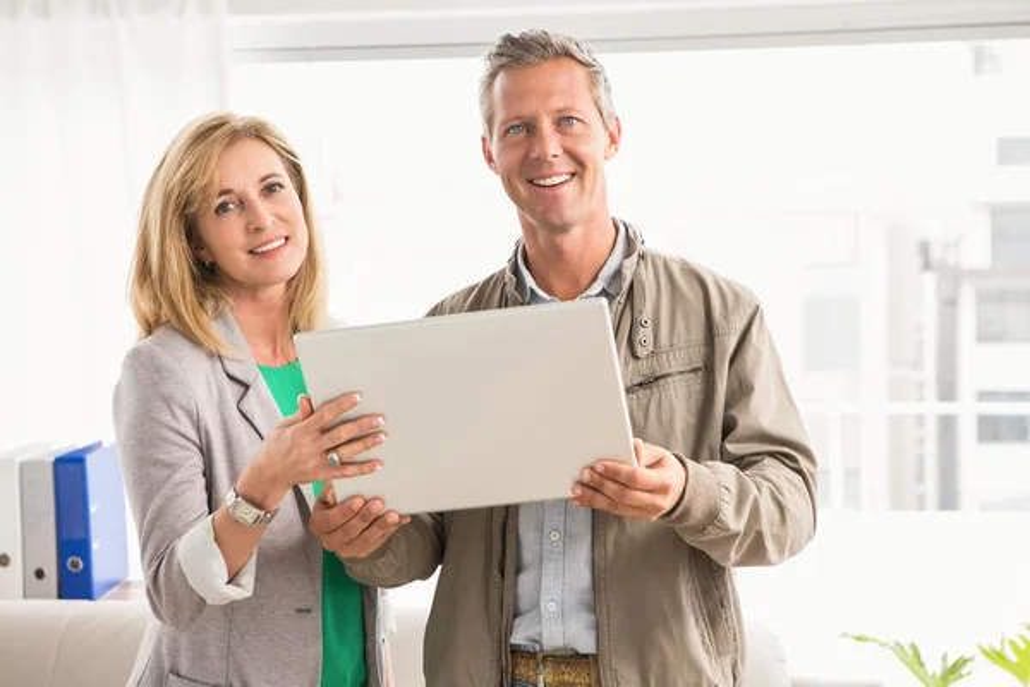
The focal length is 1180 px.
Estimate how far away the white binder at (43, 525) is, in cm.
301.6
